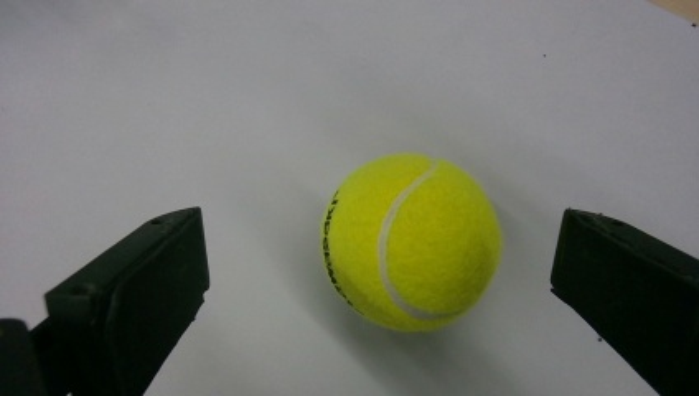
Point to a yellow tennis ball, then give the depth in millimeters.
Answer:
[412,241], 107 millimeters

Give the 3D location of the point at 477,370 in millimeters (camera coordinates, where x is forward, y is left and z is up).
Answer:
(153, -55, -74)

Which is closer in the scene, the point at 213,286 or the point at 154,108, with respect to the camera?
the point at 213,286

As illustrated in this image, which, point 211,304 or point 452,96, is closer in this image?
point 211,304

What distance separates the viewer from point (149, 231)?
75mm

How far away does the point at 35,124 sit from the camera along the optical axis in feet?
0.689

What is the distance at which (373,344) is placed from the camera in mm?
159

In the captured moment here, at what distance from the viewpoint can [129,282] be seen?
60 millimetres

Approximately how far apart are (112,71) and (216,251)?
0.453 feet

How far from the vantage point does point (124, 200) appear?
0.623ft

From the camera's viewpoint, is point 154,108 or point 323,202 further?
point 154,108

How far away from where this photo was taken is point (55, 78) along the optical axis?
0.723 feet

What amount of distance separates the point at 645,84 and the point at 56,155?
329 mm

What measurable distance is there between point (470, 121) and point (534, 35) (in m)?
0.071

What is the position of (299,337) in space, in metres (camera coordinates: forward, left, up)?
(0.162, 0.022, -0.063)

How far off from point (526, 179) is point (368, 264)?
0.111 m

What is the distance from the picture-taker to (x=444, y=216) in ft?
0.357

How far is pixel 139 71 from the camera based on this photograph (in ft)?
0.714
